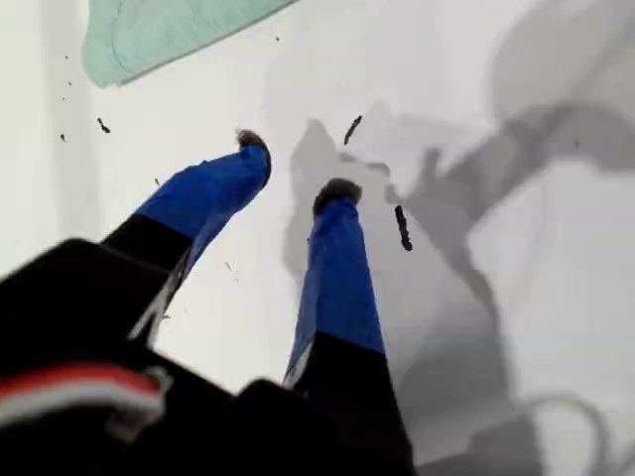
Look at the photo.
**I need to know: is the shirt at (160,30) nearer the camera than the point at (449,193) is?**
No.

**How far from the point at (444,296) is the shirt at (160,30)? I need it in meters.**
About 0.165 m.

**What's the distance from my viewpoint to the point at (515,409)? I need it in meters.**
About 0.182 m.

